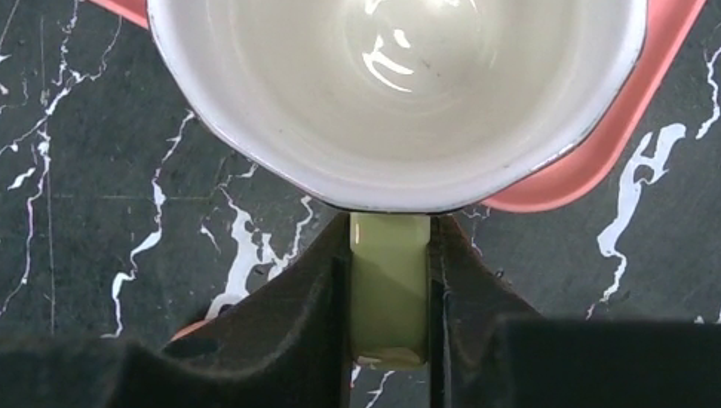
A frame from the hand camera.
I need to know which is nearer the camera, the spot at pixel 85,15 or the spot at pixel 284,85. The spot at pixel 284,85
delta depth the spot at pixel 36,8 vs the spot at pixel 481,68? 11.5 cm
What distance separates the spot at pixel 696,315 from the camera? 22.1 cm
